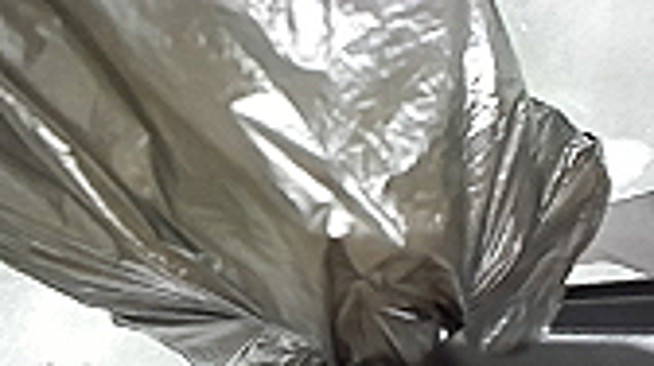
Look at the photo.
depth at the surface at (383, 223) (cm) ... 13.0
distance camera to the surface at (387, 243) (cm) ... 13.0
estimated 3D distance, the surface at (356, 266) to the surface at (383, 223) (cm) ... 1.9
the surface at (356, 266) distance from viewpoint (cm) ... 13.2
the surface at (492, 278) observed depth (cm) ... 14.0
